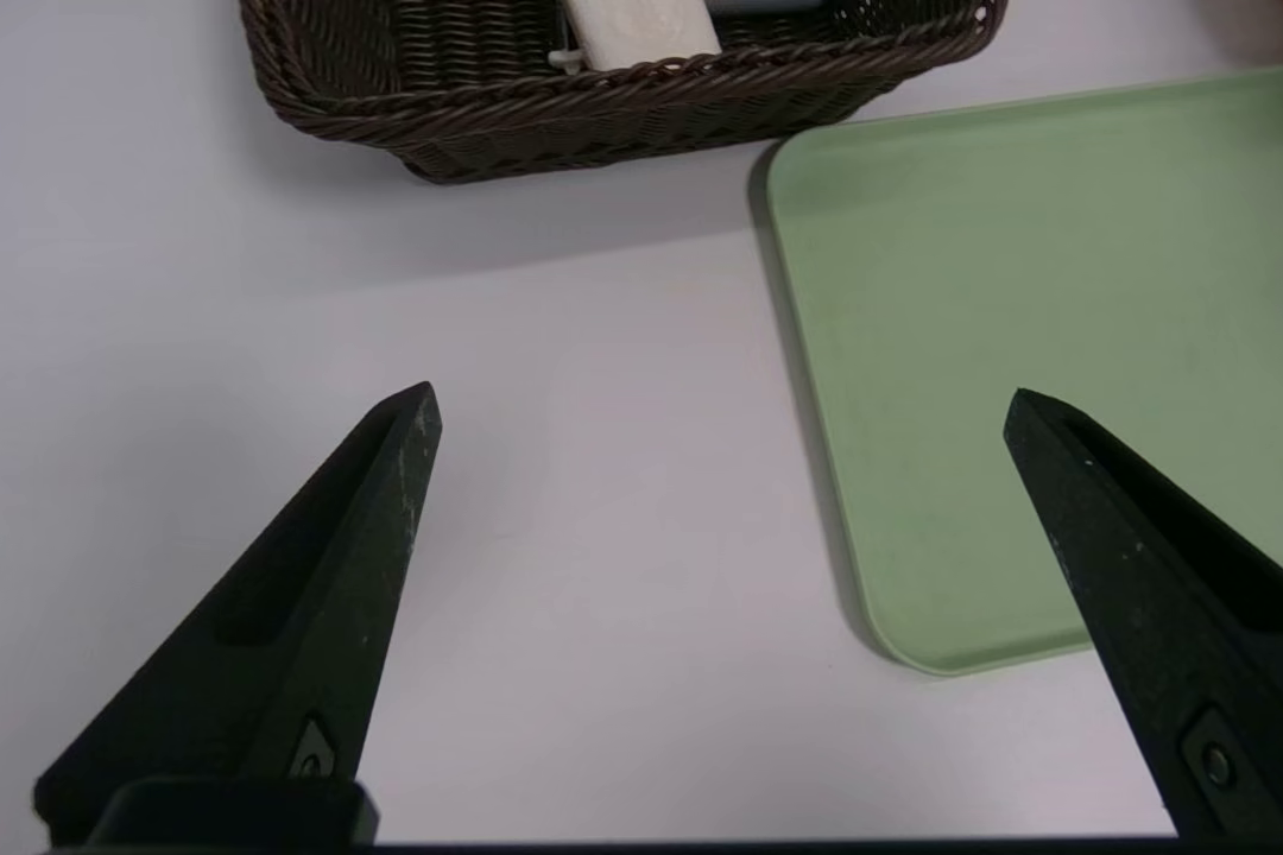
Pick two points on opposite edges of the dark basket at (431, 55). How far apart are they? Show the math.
Actual span ≈ 26.6 cm
Opposite edges: (263, 91), (889, 91)
Apparent span = 889 − 263 = 626 px
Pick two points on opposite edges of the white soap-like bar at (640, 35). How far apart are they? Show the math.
Actual span ≈ 6.5 cm
Opposite edges: (576, 35), (715, 35)
Apparent span = 715 − 576 = 139 px
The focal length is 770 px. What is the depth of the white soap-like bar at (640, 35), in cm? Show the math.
Depth = focal length × actual span ÷ apparent span = 770 × 6.5 ÷ 139 = 36.0 cm
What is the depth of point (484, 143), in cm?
33.5
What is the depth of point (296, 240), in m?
0.376
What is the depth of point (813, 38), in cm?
40.2
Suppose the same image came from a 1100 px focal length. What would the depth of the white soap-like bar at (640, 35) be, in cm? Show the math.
Depth = focal length × actual span ÷ apparent span = 1100 × 6.5 ÷ 139 = 51.4 cm
